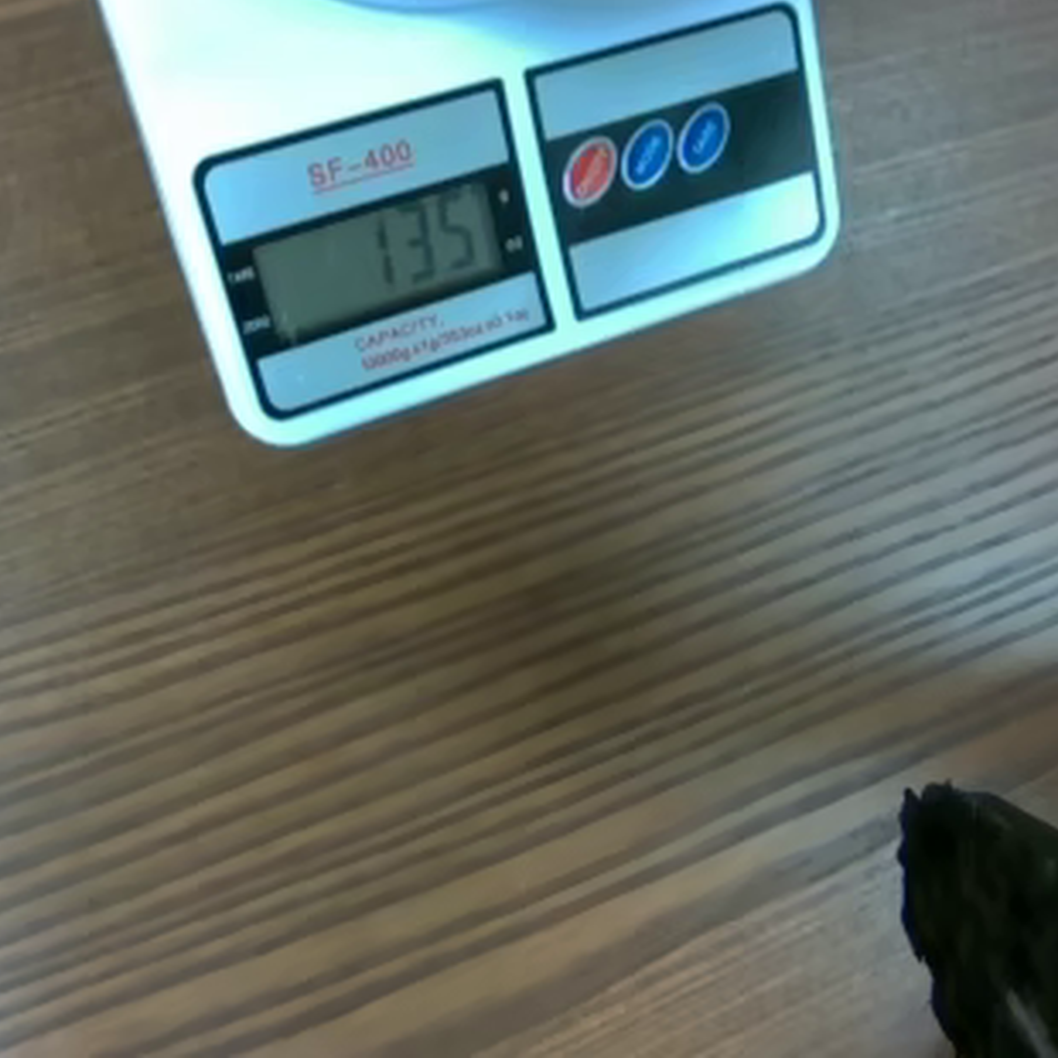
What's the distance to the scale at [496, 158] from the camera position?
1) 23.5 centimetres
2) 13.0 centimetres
1
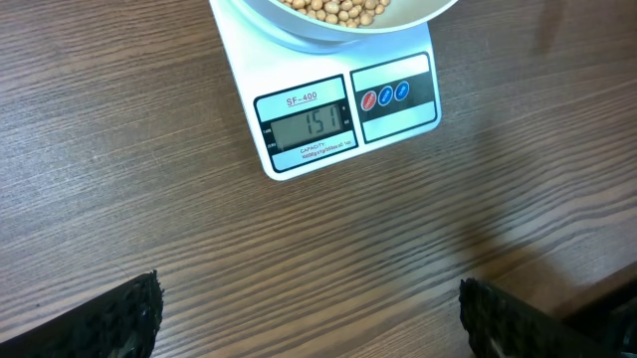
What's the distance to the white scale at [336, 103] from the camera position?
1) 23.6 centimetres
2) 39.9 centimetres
1
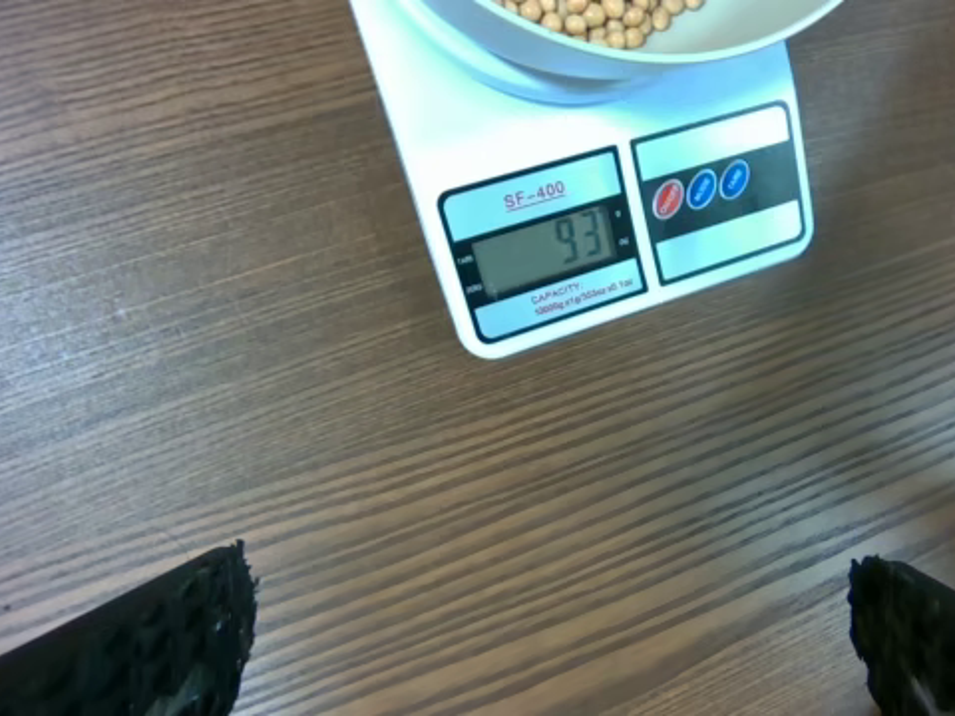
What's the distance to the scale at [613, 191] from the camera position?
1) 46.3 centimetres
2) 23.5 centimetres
2
